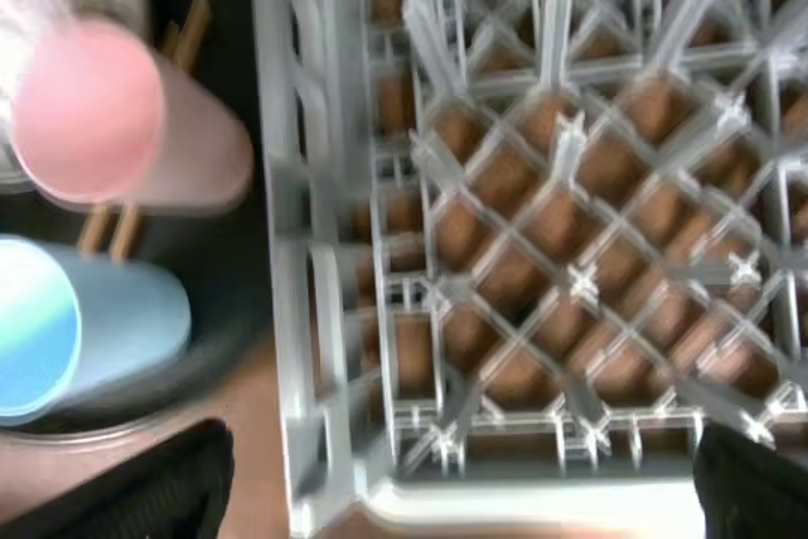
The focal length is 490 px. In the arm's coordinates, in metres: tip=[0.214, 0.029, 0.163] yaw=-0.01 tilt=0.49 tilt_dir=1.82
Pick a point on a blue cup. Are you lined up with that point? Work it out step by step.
Blue cup: pixel (87, 316)
Going straight down, the gripper lands at: (504, 346)
Error right in the picture ≈ -0.176 m
Error up in the picture ≈ 0.017 m
Picture right, in the arm's axes = (cos(yaw), sin(yaw)) = (cos(-0.01), sin(-0.01)) = (1.000, -0.010)
Picture up, in the arm's axes = (-sin(yaw), cos(yaw)) = (0.010, 1.000)
Move = error right × picture right + error up × picture up = -0.176 × (1.000, -0.010) + 0.017 × (0.010, 1.000) = (-0.176, 0.019) m
Target = tip + move = (0.214, 0.029) + (-0.176, 0.019) = (0.038, 0.048) m
Distance to move = √((-0.176)² + 0.019²) = 0.177 m
Lined up (within 0.02 m)? 0.177 ≥ 0.02, so no
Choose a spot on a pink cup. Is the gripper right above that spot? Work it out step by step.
Pink cup: pixel (124, 135)
Going straight down, the gripper lands at: (504, 346)
Error right in the picture ≈ -0.181 m
Error up in the picture ≈ 0.104 m
Picture right, in the arm's axes = (cos(yaw), sin(yaw)) = (cos(-0.01), sin(-0.01)) = (1.000, -0.010)
Picture up, in the arm's axes = (-sin(yaw), cos(yaw)) = (0.010, 1.000)
Move = error right × picture right + error up × picture up = -0.181 × (1.000, -0.010) + 0.104 × (0.010, 1.000) = (-0.180, 0.106) m
Target = tip + move = (0.214, 0.029) + (-0.180, 0.106) = (0.034, 0.135) m
Distance to move = √((-0.180)² + 0.106²) = 0.209 m
Lined up (within 0.02 m)? 0.209 ≥ 0.02, so no
